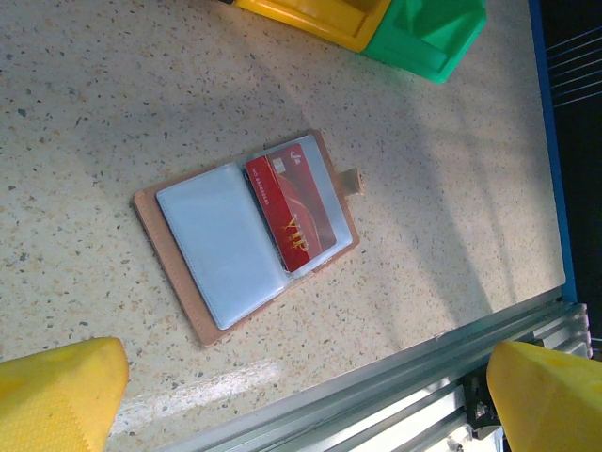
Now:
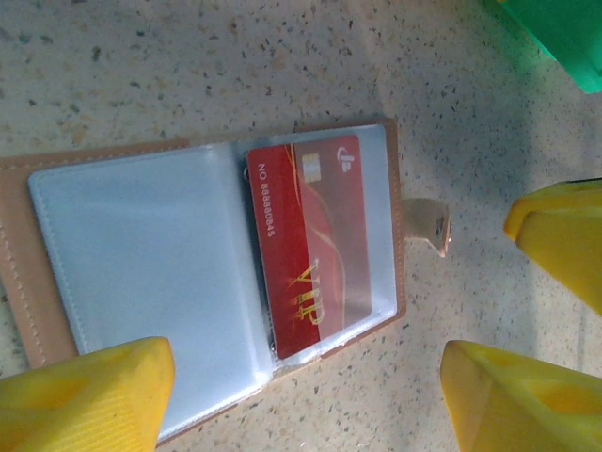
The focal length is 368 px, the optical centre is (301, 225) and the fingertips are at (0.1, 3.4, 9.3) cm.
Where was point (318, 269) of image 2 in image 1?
[297, 219]
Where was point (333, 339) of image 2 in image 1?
[317, 259]
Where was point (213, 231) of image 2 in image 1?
[238, 207]
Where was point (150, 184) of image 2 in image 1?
[205, 188]
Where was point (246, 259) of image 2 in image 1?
[258, 219]
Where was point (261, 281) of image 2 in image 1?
[268, 230]
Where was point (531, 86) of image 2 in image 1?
[404, 87]
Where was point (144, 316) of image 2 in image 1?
[217, 257]
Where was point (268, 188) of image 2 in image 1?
[259, 180]
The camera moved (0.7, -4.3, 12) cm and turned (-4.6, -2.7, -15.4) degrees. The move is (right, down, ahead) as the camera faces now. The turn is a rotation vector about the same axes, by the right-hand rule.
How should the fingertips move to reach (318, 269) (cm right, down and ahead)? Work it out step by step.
Match in image 1: (297, 219)
Lens distortion: small
Without the rotation = (297, 219) rotated by (4.6, 2.7, 15.4) degrees = (320, 191)
Shift in y = 191 − 269 = -78 px
Pixels from centre = 191 − 225 = -34 px
Depth = (focal length × move down − pixels from centre × move ahead) / shift = (368 × (-4.3) − (-34) × 12) / (-78) = (-1582.4 − (-408)) / (-78) = -1174.4 / (-78) = 15.1 cm
Right of the camera = (x − centre x) × depth / focal length = (318 − 301) × 15.1 / 368 = 0.7 cm
Down from the camera = (y − centre y) × depth / focal length = (269 − 225) × 15.1 / 368 = 1.8 cm
From the fingertips = (right, down, depth) − fingertips = (0.7, 1.8, 15.1) − (0.1, 3.4, 9.3) = (0.6, -1.6, 5.8) cm
Between the fingers? no
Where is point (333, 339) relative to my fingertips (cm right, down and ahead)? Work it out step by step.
Match in image 1: (317, 259)
Lens distortion: small
Without the rotation = (317, 259) rotated by (4.6, 2.7, 15.4) degrees = (328, 235)
Shift in y = 235 − 339 = -104 px
Pixels from centre = 235 − 225 = 10 px
Depth = (focal length × move down − pixels from centre × move ahead) / shift = (368 × (-4.3) − 10 × 12) / (-104) = (-1582.4 − 120) / (-104) = -1702.4 / (-104) = 16.4 cm
Right of the camera = (x − centre x) × depth / focal length = (333 − 301) × 16.4 / 368 = 1.4 cm
Down from the camera = (y − centre y) × depth / focal length = (339 − 225) × 16.4 / 368 = 5.1 cm
From the fingertips = (right, down, depth) − fingertips = (1.4, 5.1, 16.4) − (0.1, 3.4, 9.3) = (1.3, 1.7, 7.1) cm
Between the fingers? no
